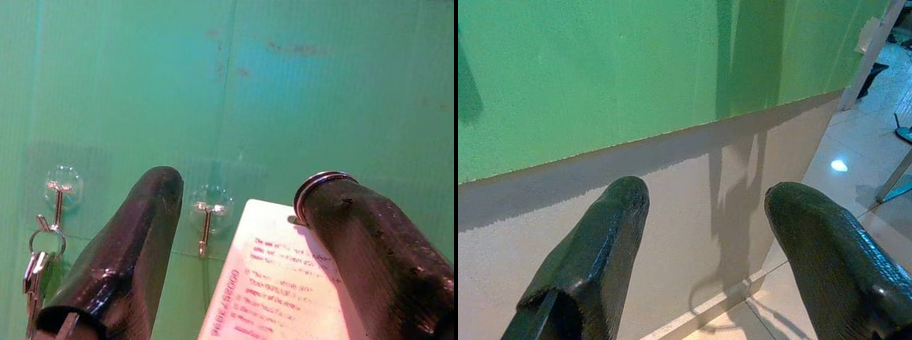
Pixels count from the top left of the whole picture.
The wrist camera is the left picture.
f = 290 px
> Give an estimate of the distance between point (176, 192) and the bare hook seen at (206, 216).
about 8.8 cm
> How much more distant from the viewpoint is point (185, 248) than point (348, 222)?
about 10.5 cm
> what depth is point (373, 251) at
about 6.5 cm
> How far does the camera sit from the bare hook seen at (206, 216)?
about 17.7 cm
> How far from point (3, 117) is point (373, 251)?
about 22.7 cm
